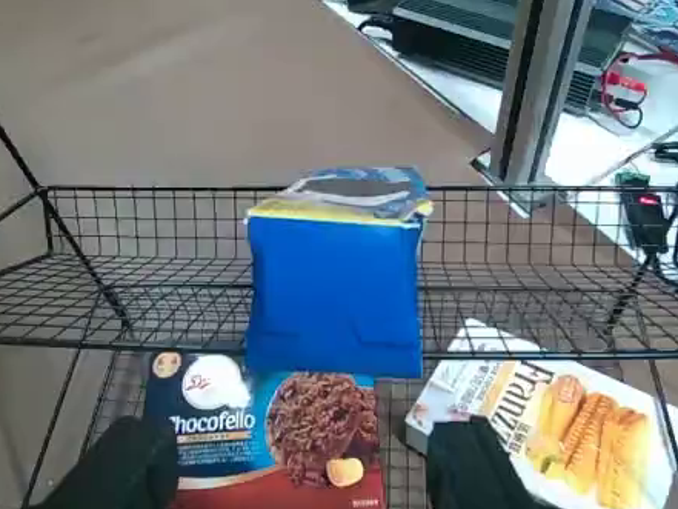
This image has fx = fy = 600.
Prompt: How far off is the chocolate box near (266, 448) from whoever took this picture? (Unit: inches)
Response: Somewhere near 14.7 in.

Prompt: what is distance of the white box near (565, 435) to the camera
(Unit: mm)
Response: I'd estimate 377 mm.

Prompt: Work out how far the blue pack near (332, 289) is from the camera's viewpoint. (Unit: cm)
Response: It's 18.8 cm away.

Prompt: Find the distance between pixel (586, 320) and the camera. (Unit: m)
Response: Approximately 0.478 m.

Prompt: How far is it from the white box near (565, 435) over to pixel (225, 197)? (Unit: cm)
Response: Roughly 37.5 cm in a straight line.

